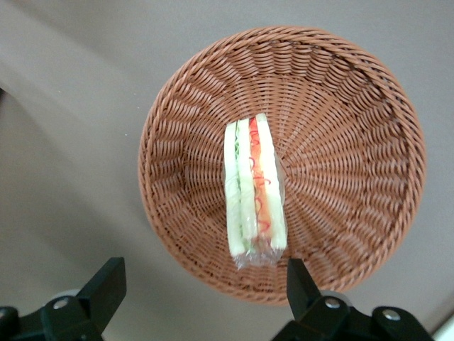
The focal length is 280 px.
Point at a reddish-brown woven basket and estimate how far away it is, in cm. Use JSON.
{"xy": [344, 126], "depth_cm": 30.9}
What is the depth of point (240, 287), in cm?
31.6
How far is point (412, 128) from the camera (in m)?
0.259
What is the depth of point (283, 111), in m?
0.313
